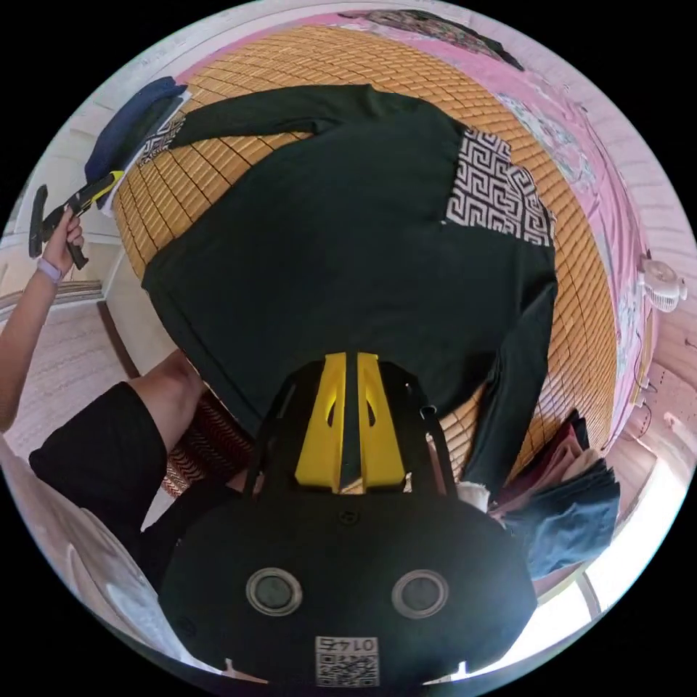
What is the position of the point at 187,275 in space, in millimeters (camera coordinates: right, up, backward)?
(-230, 114, -224)

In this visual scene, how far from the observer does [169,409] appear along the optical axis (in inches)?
11.97

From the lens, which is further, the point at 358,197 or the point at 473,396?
the point at 473,396

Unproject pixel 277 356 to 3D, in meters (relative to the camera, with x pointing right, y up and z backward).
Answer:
(-0.091, -0.001, -0.252)

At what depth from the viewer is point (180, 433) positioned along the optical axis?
1.096ft

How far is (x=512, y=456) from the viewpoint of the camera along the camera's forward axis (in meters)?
0.30

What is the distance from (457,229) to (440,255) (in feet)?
0.15

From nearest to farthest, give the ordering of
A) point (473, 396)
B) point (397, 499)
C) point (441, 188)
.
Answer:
point (397, 499) → point (441, 188) → point (473, 396)

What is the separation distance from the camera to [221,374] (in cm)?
25.8

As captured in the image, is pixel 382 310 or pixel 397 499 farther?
pixel 382 310

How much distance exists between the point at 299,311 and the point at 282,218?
120 mm

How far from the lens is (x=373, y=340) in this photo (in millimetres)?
248

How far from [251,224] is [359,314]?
18.2 cm

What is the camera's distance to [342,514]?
4.4 cm

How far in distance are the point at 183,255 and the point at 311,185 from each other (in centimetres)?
20.6

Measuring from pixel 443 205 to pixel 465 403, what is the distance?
27.5 cm

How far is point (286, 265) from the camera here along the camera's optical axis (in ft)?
0.74

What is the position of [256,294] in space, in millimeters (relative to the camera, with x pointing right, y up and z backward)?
(-115, 76, -233)

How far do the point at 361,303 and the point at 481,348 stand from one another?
0.18 metres

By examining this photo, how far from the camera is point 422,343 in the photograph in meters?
0.25

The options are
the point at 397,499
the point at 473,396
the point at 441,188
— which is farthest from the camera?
the point at 473,396

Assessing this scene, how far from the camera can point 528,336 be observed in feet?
0.80
